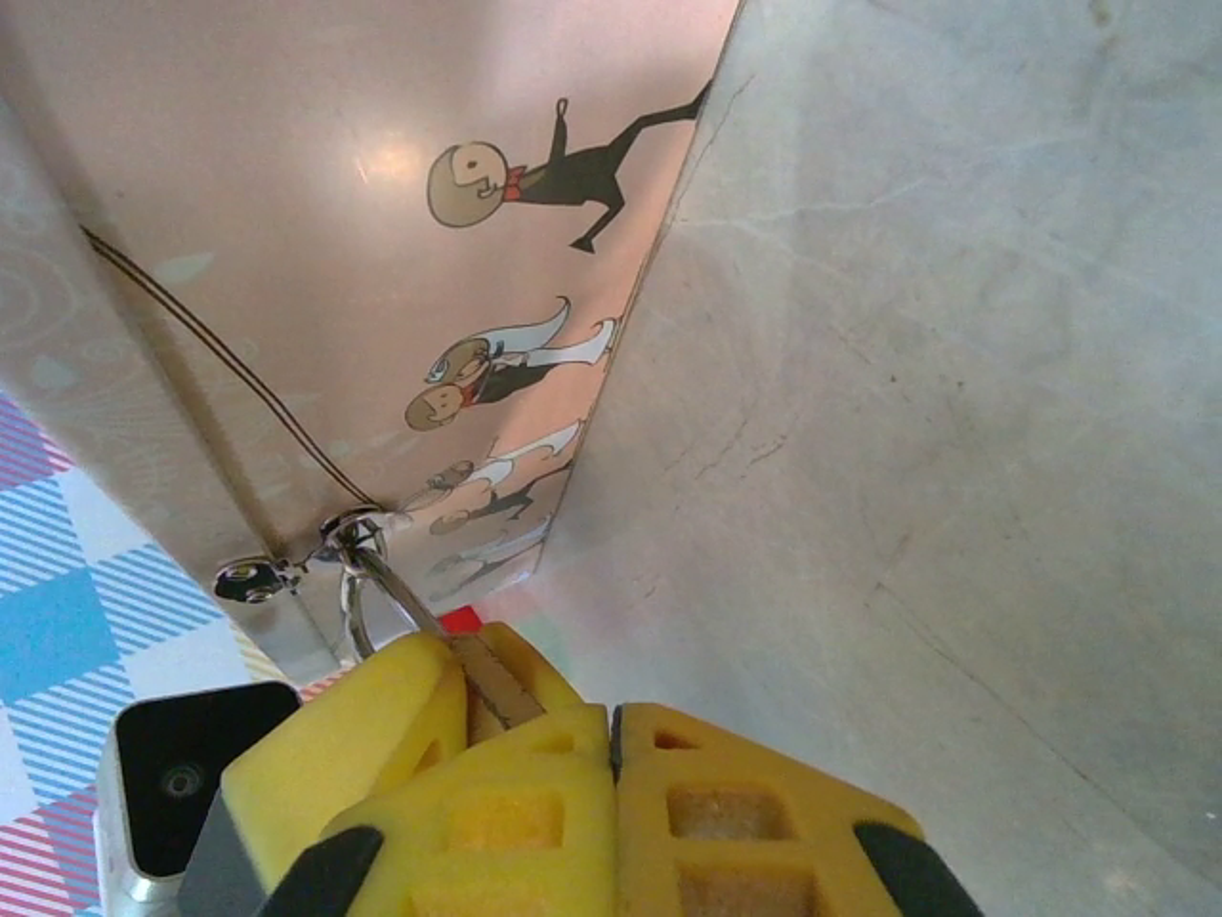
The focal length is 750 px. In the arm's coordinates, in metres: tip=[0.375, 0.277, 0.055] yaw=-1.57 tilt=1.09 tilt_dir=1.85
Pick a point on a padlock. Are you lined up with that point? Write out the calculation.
Padlock: at (493, 679)
Where the gripper would land if it went straight down: (856, 620)
Error right in the image: about -0.021 m
Error up in the image: about -0.008 m
Image right, in the arm's axes = (cos(yaw), sin(yaw)) = (cos(-1.57), sin(-1.57)) = (0.001, -1.000)
Image up, in the arm's axes = (-sin(yaw), cos(yaw)) = (1.000, 0.001)
Move = error right * image right + error up * image up = -0.021 * (0.001, -1.000) + (-0.008) * (1.000, 0.001) = (-0.008, 0.021) m
New position = tip + move = (0.375, 0.277) + (-0.008, 0.021) = (0.367, 0.298) m
Length of the move = sqrt((-0.008)^2 + 0.021^2) = 0.022 m
Lined up (within 0.02 m)? 0.022 >= 0.02, so no
